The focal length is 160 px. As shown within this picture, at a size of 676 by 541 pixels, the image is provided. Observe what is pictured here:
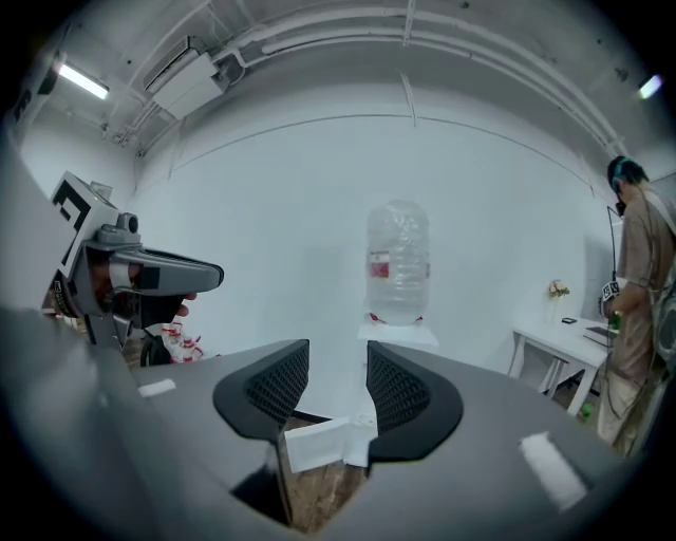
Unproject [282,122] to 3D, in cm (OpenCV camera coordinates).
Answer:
(-42.0, -111.6, 98.0)

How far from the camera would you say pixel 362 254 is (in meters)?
0.83

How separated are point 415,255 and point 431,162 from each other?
0.69 meters

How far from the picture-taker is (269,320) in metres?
0.91

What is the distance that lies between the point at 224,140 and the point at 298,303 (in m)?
1.65

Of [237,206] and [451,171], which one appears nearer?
[451,171]

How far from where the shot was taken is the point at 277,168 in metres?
0.96

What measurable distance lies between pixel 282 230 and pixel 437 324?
102.8 centimetres

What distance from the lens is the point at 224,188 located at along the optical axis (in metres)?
1.04

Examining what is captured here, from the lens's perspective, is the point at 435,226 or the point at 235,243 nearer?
the point at 435,226

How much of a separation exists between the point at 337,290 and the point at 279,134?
120.3cm

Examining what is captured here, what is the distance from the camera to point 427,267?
0.56 metres

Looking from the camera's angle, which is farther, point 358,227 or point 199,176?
point 199,176

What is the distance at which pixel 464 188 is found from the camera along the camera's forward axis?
2.448 feet

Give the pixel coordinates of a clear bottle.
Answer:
(398, 265)

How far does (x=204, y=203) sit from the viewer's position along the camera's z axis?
3.538 ft

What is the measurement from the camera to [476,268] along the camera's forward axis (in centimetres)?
71.9

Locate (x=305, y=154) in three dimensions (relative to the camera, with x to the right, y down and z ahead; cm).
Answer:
(-19.7, -71.5, 92.4)
